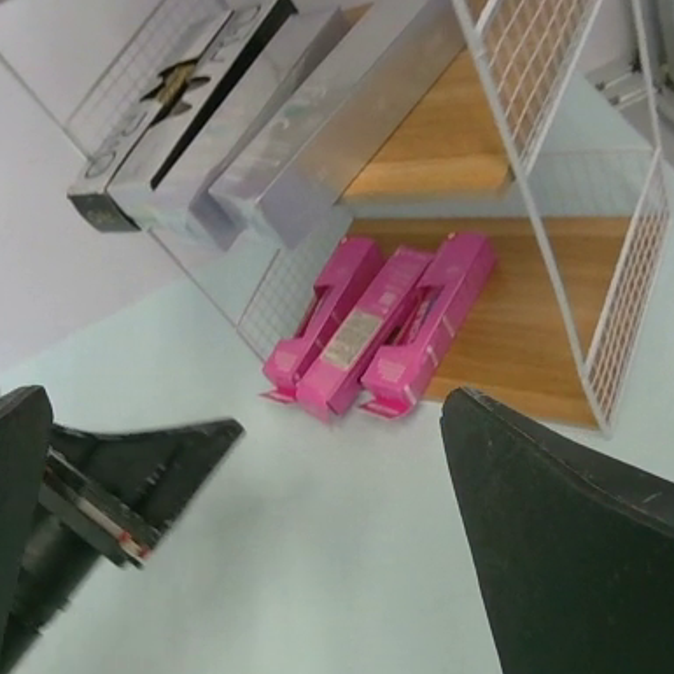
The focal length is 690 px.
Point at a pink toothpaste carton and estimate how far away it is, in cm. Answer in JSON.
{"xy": [324, 389], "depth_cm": 55.6}
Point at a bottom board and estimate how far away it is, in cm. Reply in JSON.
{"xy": [512, 354], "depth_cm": 52.0}
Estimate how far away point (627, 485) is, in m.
0.089
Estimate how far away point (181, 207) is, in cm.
37.0
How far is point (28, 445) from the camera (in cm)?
13.6
